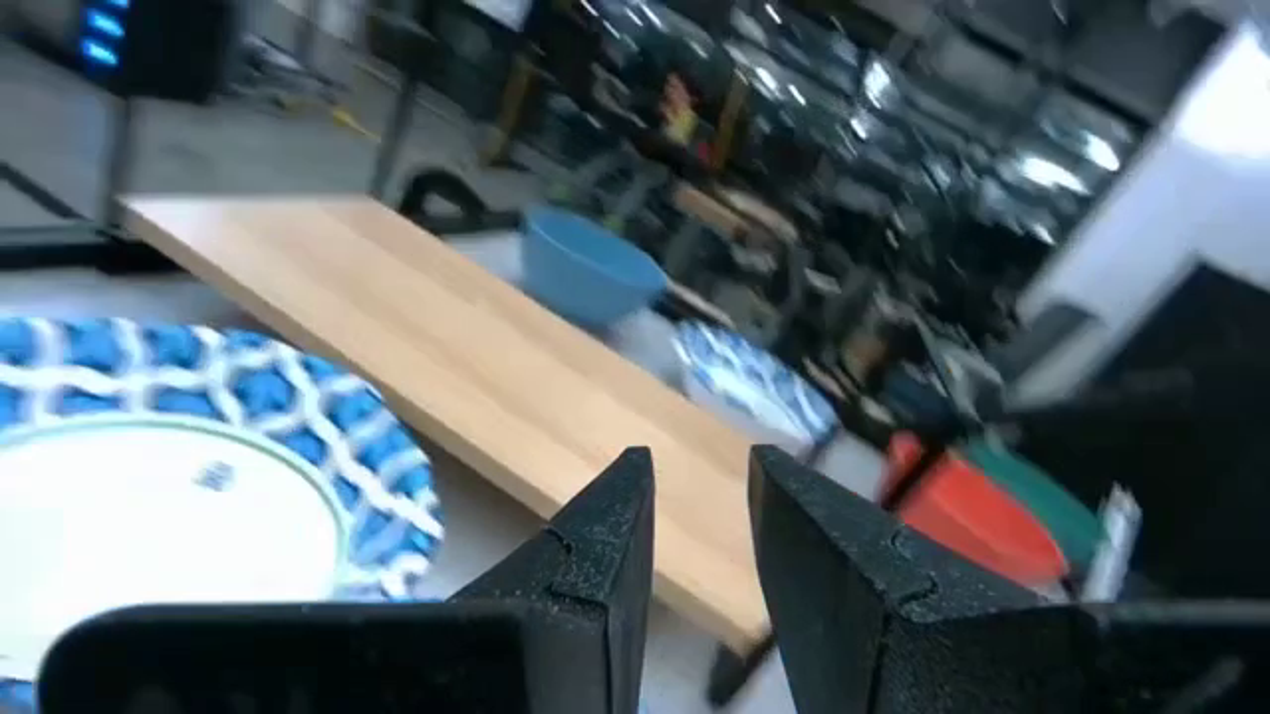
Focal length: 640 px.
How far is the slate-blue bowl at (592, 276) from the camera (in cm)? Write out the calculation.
Actual size: about 13.0 cm
Edge pixels: (524, 238), (644, 306)
Size in pixels = sqrt((644 - 524)^2 + (306 - 238)^2) = 138 px
Distance = focal length * actual size / size in pixels = 640 * 13.0 / 138 = 60.3 cm
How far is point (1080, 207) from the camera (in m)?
3.05
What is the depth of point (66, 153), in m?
2.03
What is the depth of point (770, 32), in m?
3.33
